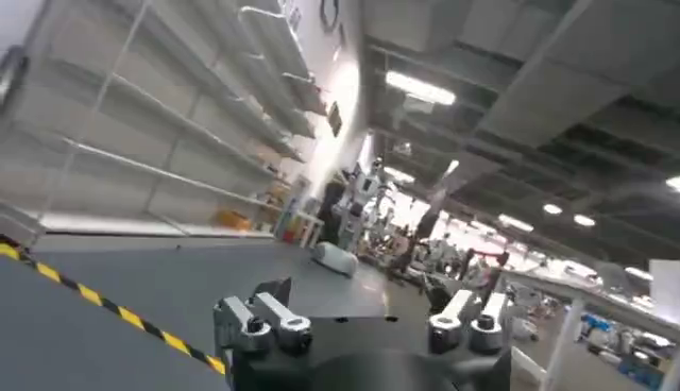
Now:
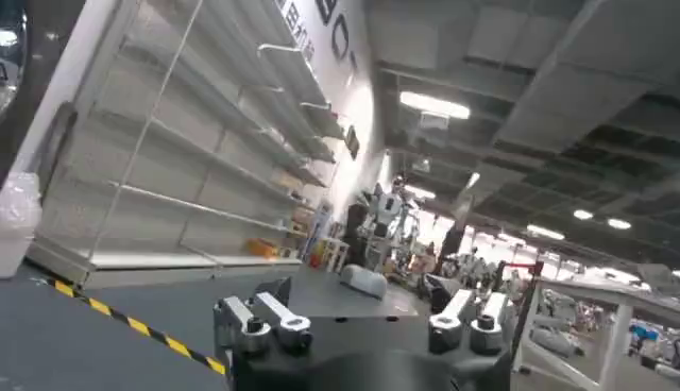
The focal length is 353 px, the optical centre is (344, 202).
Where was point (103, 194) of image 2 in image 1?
[59, 153]
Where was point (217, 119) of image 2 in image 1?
[191, 82]
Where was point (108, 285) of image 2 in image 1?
[60, 249]
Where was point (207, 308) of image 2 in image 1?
[169, 279]
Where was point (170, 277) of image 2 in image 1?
[131, 245]
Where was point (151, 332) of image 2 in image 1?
[104, 301]
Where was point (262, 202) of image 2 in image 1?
[237, 173]
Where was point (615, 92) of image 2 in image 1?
[596, 93]
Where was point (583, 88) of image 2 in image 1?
[566, 85]
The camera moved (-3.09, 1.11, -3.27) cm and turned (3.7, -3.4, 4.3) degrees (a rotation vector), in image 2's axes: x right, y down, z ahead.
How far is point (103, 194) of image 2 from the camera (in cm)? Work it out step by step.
Match in image 1: (59, 153)
Lens distortion: small
Without the rotation = (59, 153) rotated by (-3.7, 3.4, -4.3) degrees = (91, 197)
Parallax in x = 91 - 103 = -12 px
Pixels from centre = 91 - 344 = -253 px
Depth = (focal length * move right - pixels from centre * move ahead) / parallax = (353 * (-3.09) - (-253) * (-3.27)) / (-12) = (-1090.77 - 827.31) / (-12) = -1918.08 / (-12) = 159.8 cm
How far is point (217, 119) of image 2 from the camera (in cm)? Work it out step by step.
Match in image 1: (191, 82)
Lens distortion: small
Without the rotation = (191, 82) rotated by (-3.7, 3.4, -4.3) degrees = (210, 120)
Parallax in x = 210 - 217 = -7 px, too small to triangulate
Estimated depth ~ 233.1 cm
